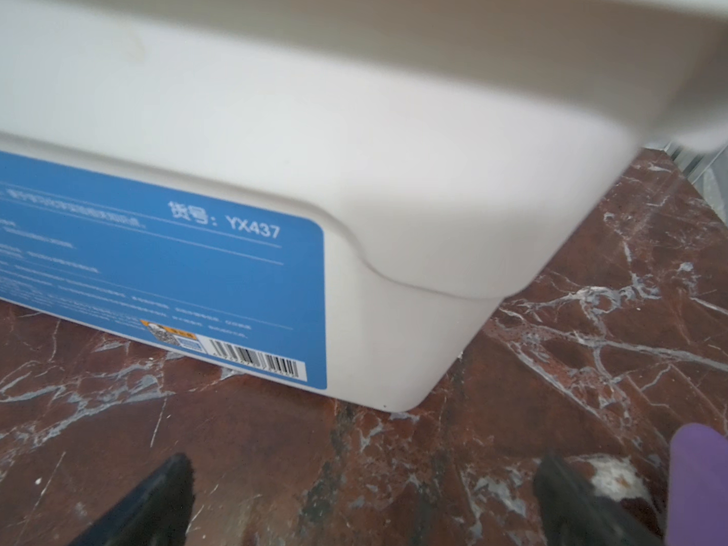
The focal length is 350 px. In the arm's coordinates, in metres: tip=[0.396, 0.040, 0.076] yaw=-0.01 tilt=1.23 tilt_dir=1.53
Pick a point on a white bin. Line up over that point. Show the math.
White bin: at (360, 176)
Spot straight below the gripper: (343, 523)
Error right in the image ≈ -0.004 m
Error up in the image ≈ 0.028 m
Image right, in the arm's axes = (cos(yaw), sin(yaw)) = (cos(-0.01), sin(-0.01)) = (1.000, -0.010)
Image up, in the arm's axes = (-sin(yaw), cos(yaw)) = (0.010, 1.000)
Move = error right × image right + error up × image up = -0.004 × (1.000, -0.010) + 0.028 × (0.010, 1.000) = (-0.004, 0.028) m
Target = tip + move = (0.396, 0.040) + (-0.004, 0.028) = (0.392, 0.068) m
Distance to move = √((-0.004)² + 0.028²) = 0.028 m
Lined up before moving (within 0.02 m)? 0.028 ≥ 0.02, so no
